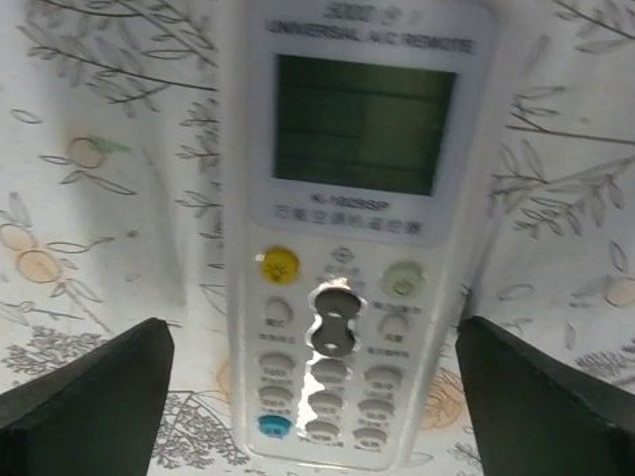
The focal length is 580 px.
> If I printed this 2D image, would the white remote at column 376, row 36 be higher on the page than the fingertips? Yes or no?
Yes
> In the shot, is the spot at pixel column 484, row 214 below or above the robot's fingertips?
Above
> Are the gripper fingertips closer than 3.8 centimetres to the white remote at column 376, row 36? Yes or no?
No
